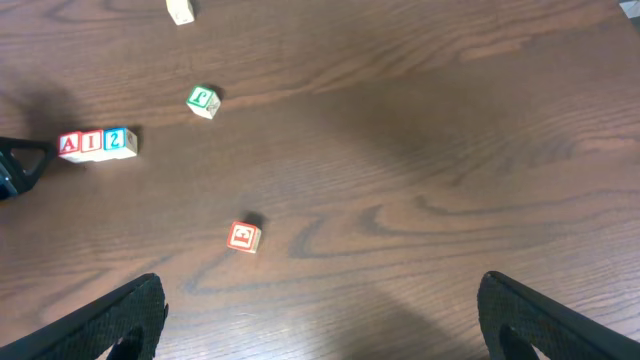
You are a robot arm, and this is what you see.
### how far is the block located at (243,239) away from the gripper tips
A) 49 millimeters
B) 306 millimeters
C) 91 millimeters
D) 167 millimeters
B) 306 millimeters

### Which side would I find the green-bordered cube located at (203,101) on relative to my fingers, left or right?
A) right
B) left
B) left

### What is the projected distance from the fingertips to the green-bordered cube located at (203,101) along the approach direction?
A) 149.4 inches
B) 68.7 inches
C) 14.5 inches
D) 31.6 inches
C) 14.5 inches

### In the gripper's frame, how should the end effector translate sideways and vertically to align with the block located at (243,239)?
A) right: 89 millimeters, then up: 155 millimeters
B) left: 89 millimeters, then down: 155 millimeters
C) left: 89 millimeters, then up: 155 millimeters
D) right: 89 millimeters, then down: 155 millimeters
B) left: 89 millimeters, then down: 155 millimeters

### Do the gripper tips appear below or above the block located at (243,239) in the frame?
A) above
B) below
B) below

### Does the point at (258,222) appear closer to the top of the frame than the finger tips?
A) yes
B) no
A) yes

